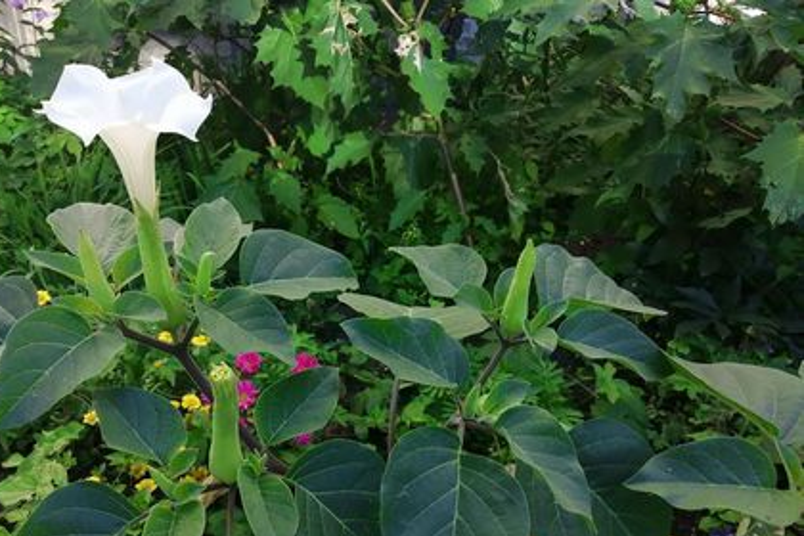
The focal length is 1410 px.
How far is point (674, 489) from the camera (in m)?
0.893
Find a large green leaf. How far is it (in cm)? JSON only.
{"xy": [450, 529], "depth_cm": 87.4}
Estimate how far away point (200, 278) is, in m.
0.970
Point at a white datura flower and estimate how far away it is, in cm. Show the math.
Pixel: (129, 117)
Edges: (54, 92), (194, 138)
Size in pixels = sqrt((194 - 54)^2 + (138 - 92)^2) = 147 px
True size ≈ 9.9 cm
Distance = focal length * true size / size in pixels = 1410 * 9.9 / 147 = 95.0 cm
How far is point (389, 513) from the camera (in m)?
0.874
